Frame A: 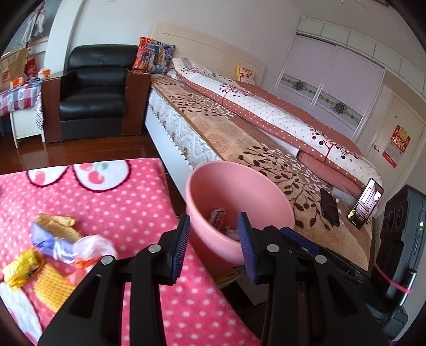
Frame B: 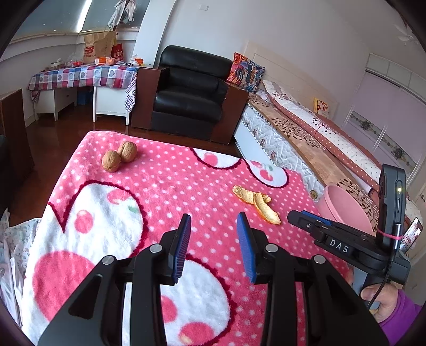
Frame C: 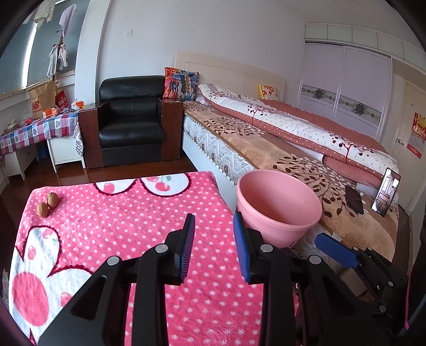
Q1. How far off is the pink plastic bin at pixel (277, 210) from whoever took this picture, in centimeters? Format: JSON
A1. {"estimate_cm": 49.4}

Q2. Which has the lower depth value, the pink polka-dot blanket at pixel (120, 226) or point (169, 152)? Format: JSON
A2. {"estimate": "pink polka-dot blanket at pixel (120, 226)"}

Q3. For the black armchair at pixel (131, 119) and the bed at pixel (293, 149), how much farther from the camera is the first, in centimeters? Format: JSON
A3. {"estimate_cm": 62.3}

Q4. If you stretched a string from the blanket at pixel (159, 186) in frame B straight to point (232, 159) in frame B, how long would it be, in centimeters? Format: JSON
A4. {"estimate_cm": 17.3}

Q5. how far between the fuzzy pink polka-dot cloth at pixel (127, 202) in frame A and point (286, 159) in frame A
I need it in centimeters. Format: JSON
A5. {"estimate_cm": 50.7}

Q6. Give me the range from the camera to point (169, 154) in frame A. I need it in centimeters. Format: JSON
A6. {"estimate_cm": 89.2}

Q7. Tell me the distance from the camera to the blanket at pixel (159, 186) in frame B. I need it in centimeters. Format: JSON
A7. {"estimate_cm": 24.2}

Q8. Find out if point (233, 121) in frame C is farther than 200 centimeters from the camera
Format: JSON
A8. {"estimate": false}

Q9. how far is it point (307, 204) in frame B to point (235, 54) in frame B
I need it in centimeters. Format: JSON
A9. {"estimate_cm": 168.5}

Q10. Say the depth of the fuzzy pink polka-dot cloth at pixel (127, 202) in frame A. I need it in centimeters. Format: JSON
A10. {"estimate_cm": 24.1}

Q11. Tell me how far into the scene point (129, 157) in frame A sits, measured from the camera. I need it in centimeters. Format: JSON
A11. {"estimate_cm": 105.9}

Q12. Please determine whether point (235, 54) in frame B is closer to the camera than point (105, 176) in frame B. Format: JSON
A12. {"estimate": false}

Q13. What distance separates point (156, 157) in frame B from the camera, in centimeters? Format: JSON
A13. {"estimate_cm": 28.7}

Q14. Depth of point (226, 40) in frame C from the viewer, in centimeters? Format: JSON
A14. {"estimate_cm": 161.1}

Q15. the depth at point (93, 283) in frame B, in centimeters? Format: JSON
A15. {"estimate_cm": 4.7}

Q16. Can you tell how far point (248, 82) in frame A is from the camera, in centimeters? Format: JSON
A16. {"estimate_cm": 197.1}

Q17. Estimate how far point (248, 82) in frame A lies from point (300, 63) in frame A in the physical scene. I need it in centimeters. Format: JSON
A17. {"estimate_cm": 127.1}

